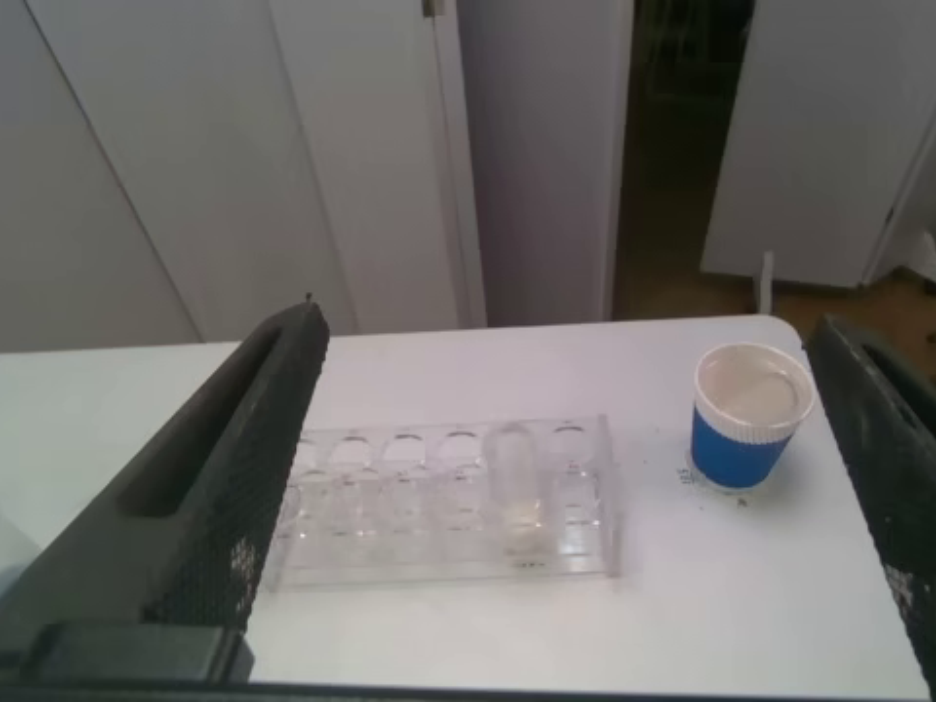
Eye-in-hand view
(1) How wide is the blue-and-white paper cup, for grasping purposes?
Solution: ~0.065 meters
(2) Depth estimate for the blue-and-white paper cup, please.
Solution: ~0.420 meters
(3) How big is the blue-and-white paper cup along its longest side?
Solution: ~0.101 meters
